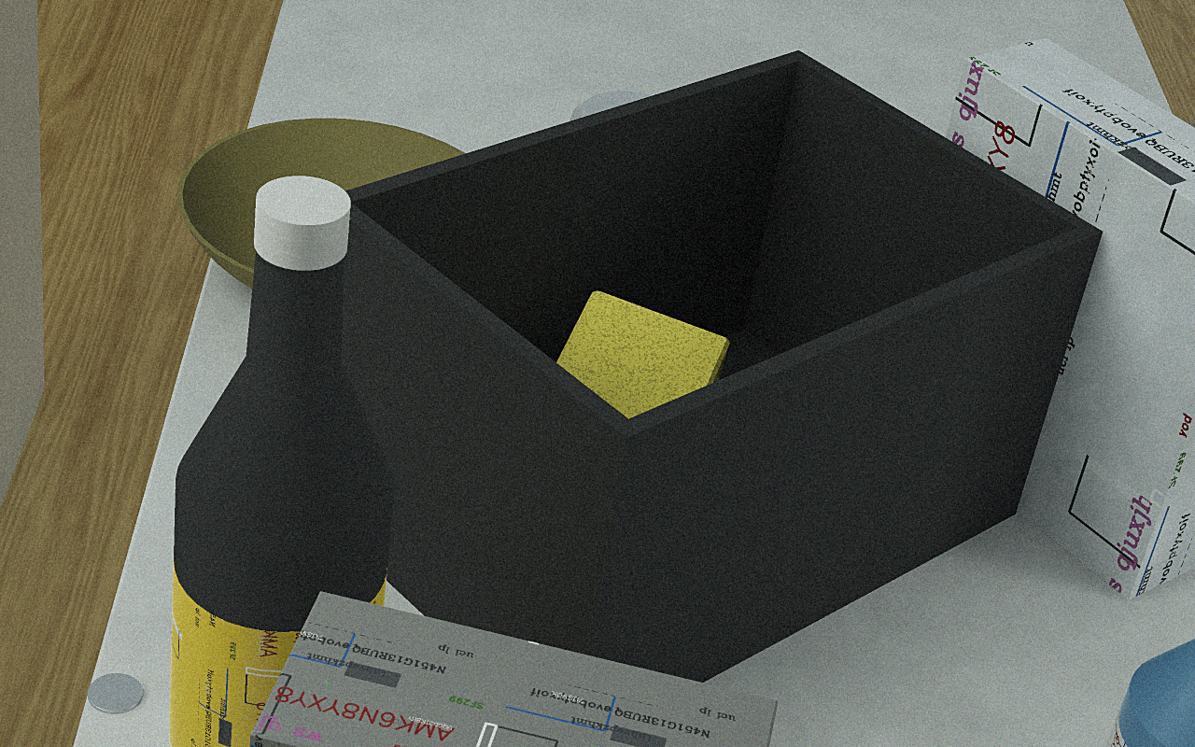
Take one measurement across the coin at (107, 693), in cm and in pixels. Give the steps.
Actual size ≈ 2.3 cm
Edges: (88, 693), (143, 693)
Apparent size = 143 − 88 = 55 px
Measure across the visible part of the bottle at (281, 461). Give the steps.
Actual size ≈ 7.1 cm
Edges: (181, 459), (388, 465)
Apparent size = √((388 − 181)² + (465 − 459)²) = 207 px
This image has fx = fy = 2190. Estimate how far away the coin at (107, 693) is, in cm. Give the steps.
Distance = focal length × actual size / apparent size = 2190 × 2.3 / 55 = 91.6 cm
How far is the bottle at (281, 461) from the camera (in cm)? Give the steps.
Distance = focal length × actual size / apparent size = 2190 × 7.1 / 207 = 75.1 cm
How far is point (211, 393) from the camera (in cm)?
111.0
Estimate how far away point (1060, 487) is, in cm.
108.7
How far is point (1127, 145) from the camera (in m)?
1.008
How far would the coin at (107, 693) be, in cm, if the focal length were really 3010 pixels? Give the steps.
Distance = focal length × actual size / apparent size = 3010 × 2.3 / 55 = 125.9 cm
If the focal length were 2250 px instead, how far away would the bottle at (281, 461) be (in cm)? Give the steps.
Distance = focal length × actual size / apparent size = 2250 × 7.1 / 207 = 77.2 cm
